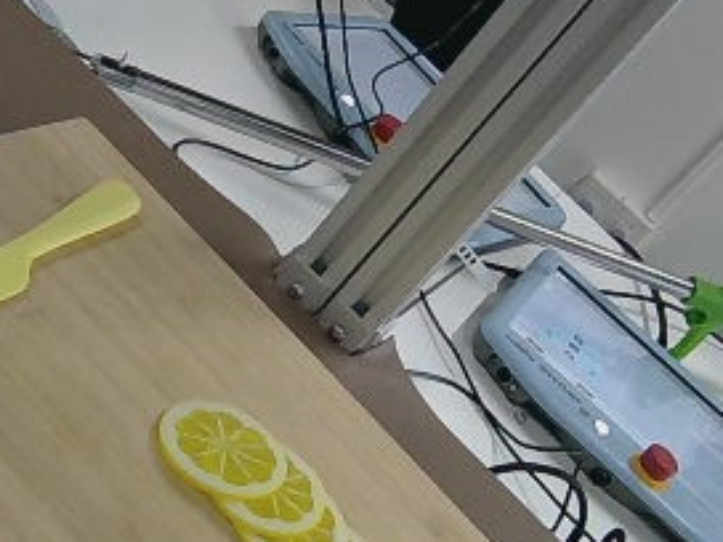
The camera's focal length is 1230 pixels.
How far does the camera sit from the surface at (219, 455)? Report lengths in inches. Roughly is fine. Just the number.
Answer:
21
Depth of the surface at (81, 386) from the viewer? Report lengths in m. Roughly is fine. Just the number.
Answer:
0.52
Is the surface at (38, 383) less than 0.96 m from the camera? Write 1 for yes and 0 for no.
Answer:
1
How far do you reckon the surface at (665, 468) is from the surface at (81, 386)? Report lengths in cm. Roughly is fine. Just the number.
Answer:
56
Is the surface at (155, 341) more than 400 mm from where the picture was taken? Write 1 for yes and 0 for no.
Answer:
1
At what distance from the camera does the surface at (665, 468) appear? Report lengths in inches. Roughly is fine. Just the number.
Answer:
37
